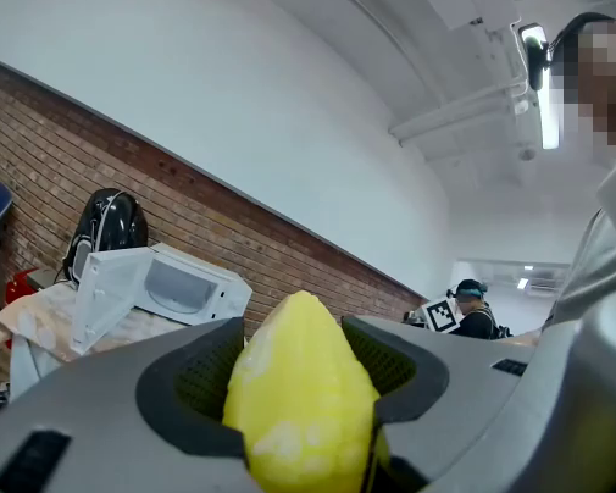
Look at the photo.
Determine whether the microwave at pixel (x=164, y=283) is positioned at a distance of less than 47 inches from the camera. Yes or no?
yes

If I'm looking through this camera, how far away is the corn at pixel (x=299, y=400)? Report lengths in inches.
approximately 2.6 inches

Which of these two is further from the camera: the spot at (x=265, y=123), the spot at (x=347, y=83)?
the spot at (x=347, y=83)

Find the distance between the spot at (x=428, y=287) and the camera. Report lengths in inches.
approximately 88.9 inches

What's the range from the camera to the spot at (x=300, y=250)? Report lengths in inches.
approximately 49.8 inches

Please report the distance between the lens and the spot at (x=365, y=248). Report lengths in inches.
approximately 56.6 inches

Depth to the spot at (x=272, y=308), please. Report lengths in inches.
approximately 46.5 inches

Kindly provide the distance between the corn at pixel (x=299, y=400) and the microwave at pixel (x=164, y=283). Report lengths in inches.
approximately 39.2 inches

